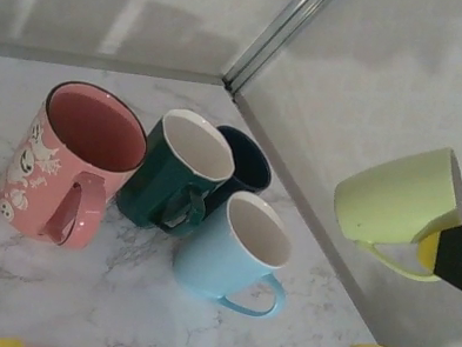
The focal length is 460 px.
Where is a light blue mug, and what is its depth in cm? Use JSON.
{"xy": [236, 248], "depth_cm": 41.2}
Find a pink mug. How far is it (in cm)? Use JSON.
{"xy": [72, 160], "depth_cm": 32.6}
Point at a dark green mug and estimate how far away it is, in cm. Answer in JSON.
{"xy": [183, 172], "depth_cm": 40.9}
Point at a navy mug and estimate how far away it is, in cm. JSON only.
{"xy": [252, 158], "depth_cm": 55.2}
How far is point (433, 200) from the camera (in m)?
0.376
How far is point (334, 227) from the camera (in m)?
0.761
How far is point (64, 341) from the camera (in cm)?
37.3
